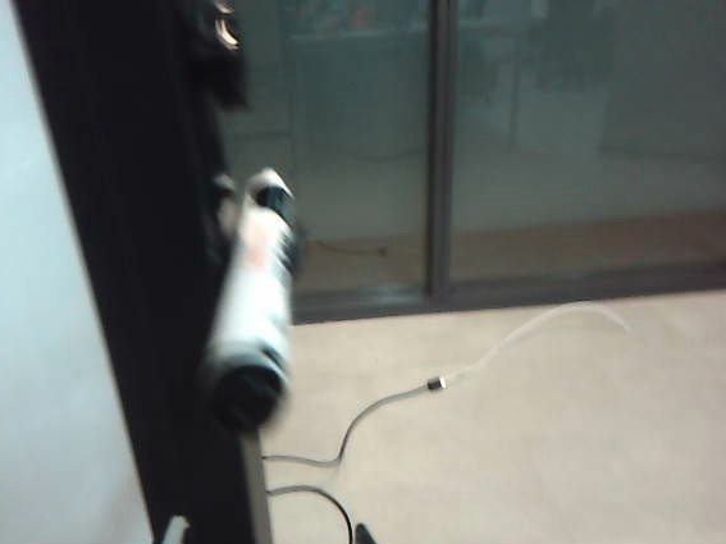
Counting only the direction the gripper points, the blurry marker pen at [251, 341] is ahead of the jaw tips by 1.1 inches.
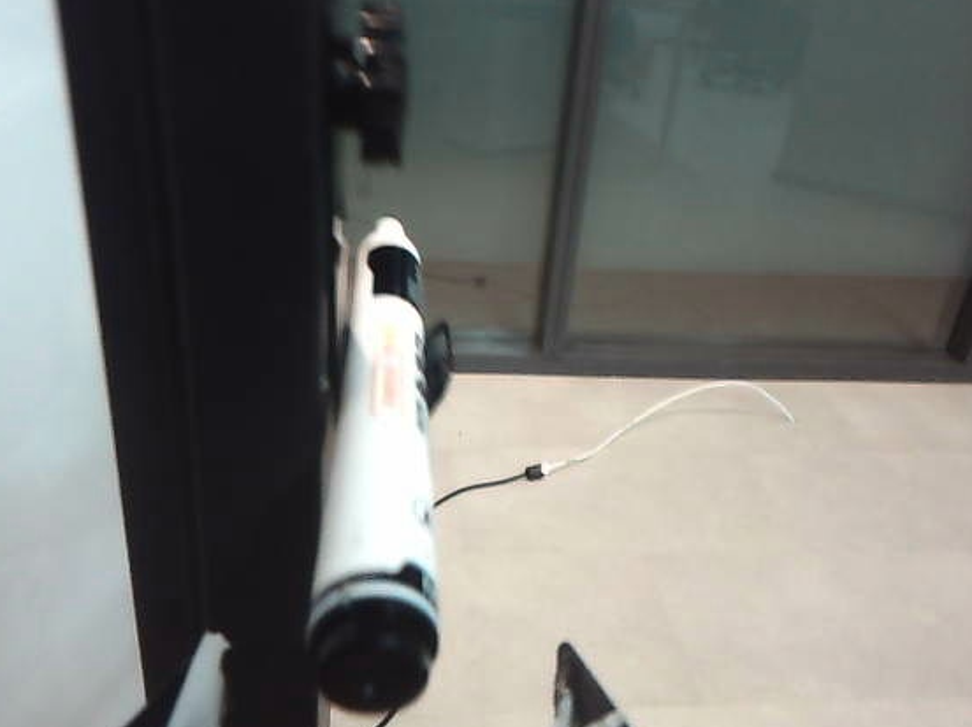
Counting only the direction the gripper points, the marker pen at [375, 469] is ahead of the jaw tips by 0.8 inches.
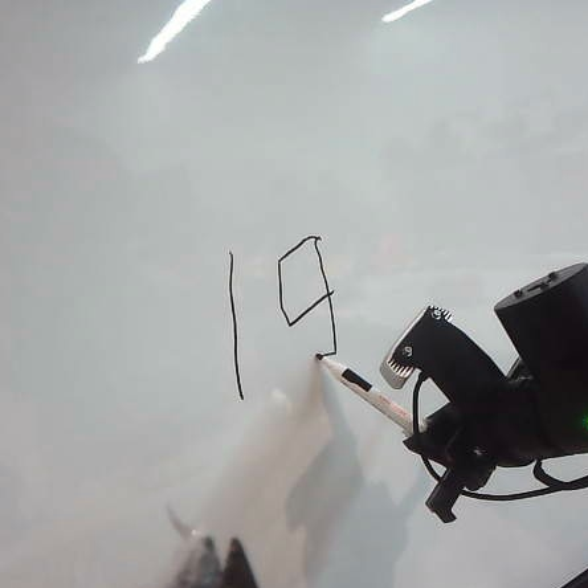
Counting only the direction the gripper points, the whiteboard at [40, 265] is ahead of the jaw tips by 13.3 inches.
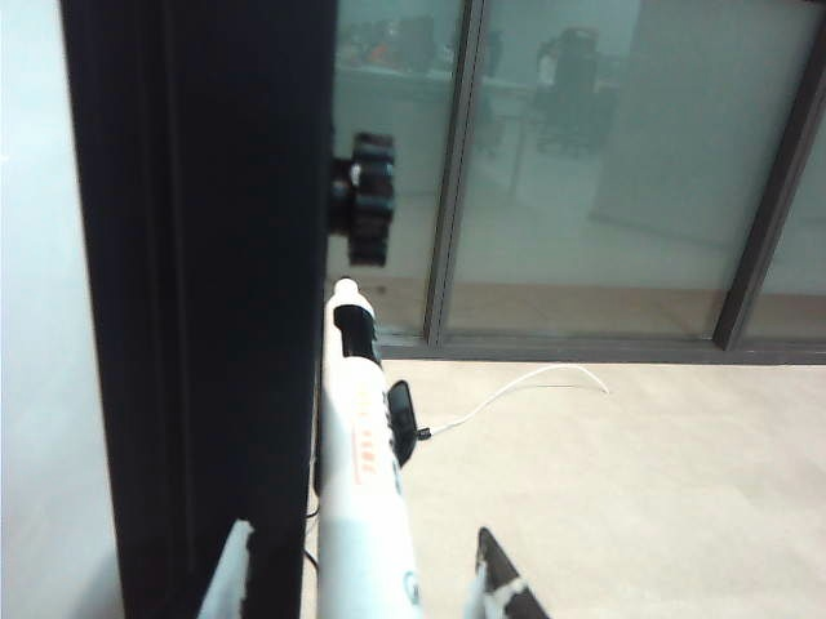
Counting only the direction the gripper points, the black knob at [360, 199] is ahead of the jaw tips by 1.0 inches.
